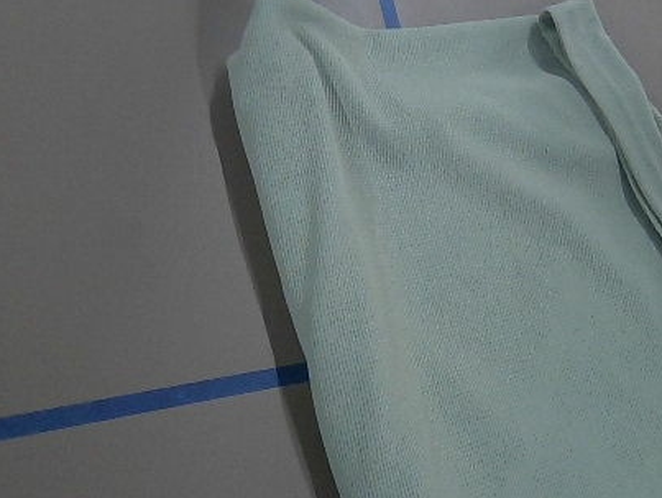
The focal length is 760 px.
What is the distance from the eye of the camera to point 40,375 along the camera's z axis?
368 mm

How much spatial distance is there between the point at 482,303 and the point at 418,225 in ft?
0.191

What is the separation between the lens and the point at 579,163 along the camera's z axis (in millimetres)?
487

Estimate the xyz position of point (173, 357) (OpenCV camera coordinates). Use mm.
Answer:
(-77, 53, 386)

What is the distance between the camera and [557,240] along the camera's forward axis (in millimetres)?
464

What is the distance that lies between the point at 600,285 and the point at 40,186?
12.69 inches

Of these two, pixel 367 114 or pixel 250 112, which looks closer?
pixel 250 112

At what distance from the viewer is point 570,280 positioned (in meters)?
0.457

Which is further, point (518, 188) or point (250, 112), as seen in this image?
point (518, 188)

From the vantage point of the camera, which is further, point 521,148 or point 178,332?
point 521,148

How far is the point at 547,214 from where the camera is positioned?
46.8 cm

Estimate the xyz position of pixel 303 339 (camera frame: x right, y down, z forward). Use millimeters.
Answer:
(-14, 46, 392)

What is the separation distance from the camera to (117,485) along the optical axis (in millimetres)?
362

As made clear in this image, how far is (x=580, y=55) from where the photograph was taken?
1.713 feet

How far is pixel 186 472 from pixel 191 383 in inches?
1.65

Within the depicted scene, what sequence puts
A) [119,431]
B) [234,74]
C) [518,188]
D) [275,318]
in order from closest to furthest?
1. [119,431]
2. [275,318]
3. [234,74]
4. [518,188]

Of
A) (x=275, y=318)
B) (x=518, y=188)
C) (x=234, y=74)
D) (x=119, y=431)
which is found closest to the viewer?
(x=119, y=431)

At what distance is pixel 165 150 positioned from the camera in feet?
1.379

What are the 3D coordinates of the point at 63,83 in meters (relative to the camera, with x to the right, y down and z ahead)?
(-0.140, -0.088, 0.417)

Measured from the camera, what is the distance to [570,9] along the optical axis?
53.0cm

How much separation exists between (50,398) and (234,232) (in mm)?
120

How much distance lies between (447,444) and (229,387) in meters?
0.117

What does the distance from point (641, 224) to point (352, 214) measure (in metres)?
0.200
